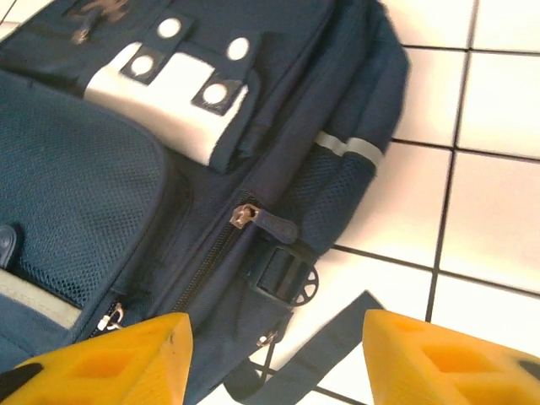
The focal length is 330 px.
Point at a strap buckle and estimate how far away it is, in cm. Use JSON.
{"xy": [285, 278], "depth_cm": 19.4}
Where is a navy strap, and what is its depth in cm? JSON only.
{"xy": [340, 337], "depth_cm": 23.6}
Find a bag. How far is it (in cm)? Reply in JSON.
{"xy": [139, 229], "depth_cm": 16.1}
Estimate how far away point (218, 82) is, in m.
0.212
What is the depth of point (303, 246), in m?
0.204
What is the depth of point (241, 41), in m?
0.220
